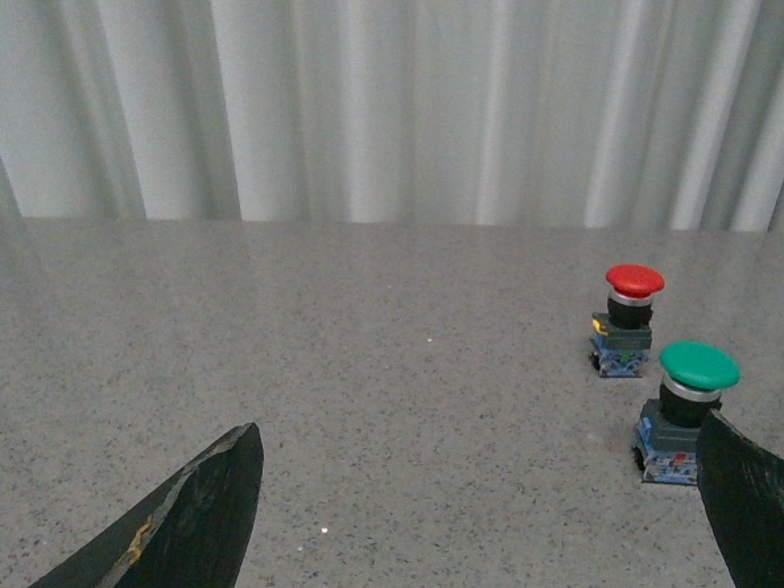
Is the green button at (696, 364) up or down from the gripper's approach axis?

It's down in the gripper's frame.

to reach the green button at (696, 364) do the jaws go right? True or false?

True.

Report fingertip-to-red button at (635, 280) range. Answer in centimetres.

My estimate: 29.1 cm.

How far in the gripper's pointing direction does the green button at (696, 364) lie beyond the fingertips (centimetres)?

14.1 cm more.

